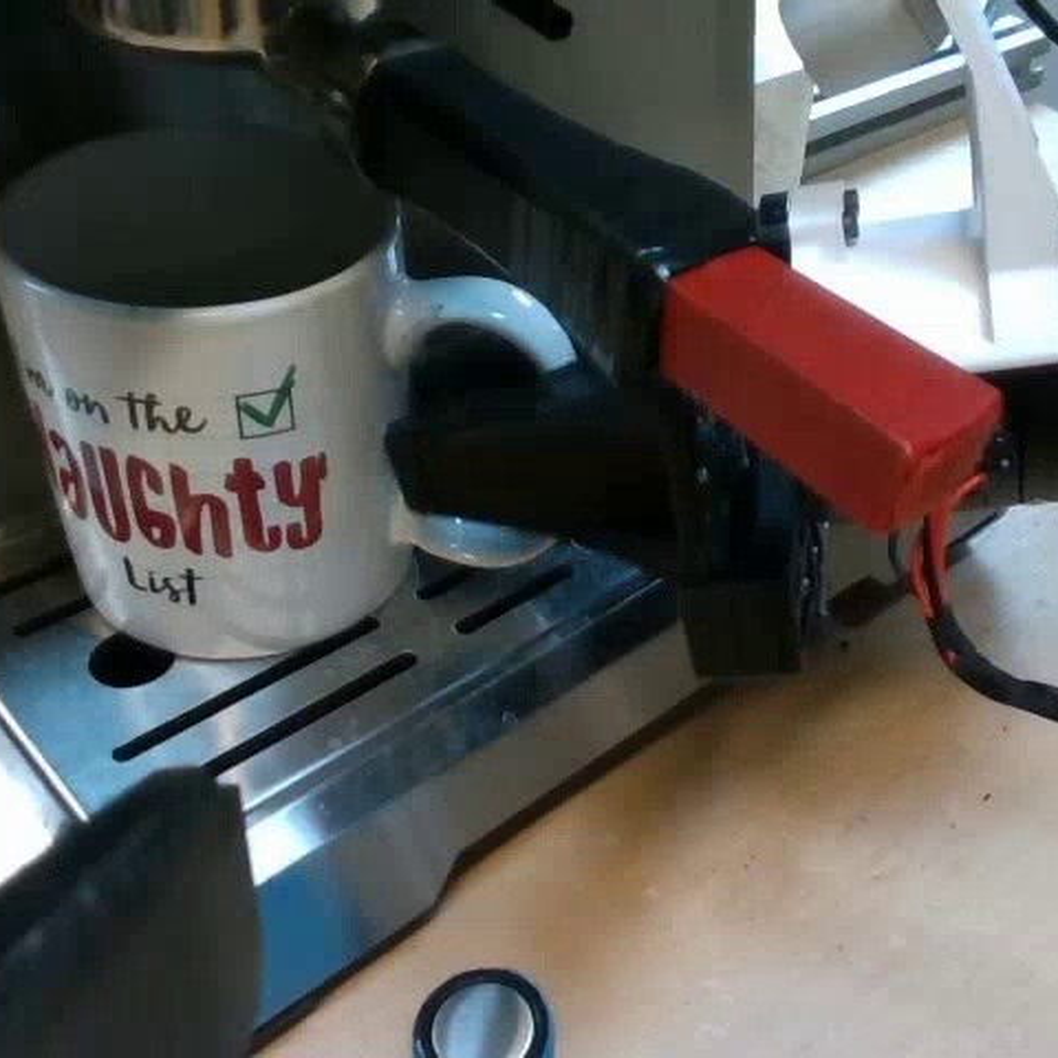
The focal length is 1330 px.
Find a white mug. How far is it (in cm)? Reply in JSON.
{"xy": [190, 419], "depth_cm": 26.1}
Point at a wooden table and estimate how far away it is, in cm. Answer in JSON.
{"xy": [862, 860], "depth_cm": 35.3}
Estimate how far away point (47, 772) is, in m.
0.28
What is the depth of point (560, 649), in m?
0.33
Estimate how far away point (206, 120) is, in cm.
30.4
